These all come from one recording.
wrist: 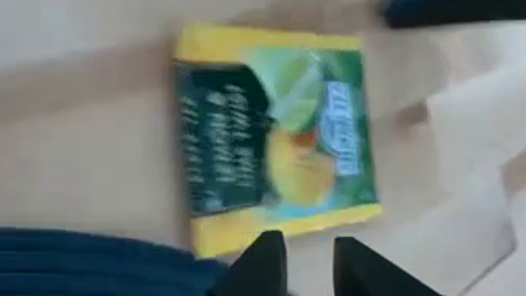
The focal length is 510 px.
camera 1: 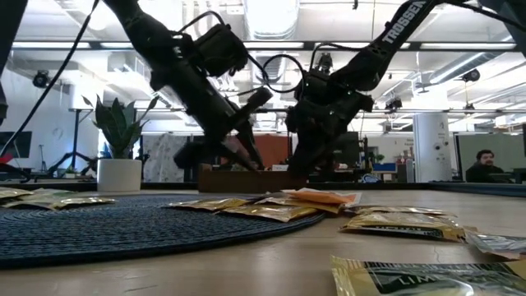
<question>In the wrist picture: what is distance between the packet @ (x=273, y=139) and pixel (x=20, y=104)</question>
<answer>approximately 72 mm</answer>
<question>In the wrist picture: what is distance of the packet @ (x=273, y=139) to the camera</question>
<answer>approximately 158 mm</answer>
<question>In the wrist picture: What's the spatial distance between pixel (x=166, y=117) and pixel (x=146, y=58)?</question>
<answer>approximately 17 mm</answer>
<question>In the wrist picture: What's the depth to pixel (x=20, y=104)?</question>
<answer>approximately 121 mm</answer>
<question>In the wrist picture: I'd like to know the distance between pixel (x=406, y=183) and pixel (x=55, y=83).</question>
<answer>approximately 135 mm</answer>
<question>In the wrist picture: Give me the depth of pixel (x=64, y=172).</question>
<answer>approximately 125 mm</answer>
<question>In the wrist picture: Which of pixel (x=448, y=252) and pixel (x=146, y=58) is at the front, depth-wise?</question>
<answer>pixel (x=146, y=58)</answer>
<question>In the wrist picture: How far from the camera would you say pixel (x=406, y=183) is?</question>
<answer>approximately 200 mm</answer>
